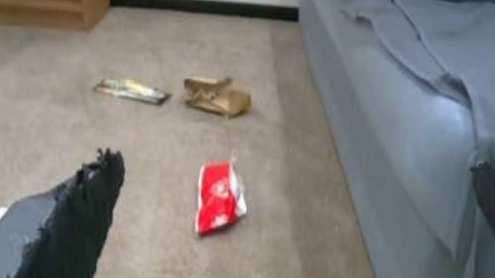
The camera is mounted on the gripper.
* **red-white wrapper (x, y):** x=220, y=197
* **pixel of the crumpled brown paper bag:** x=218, y=97
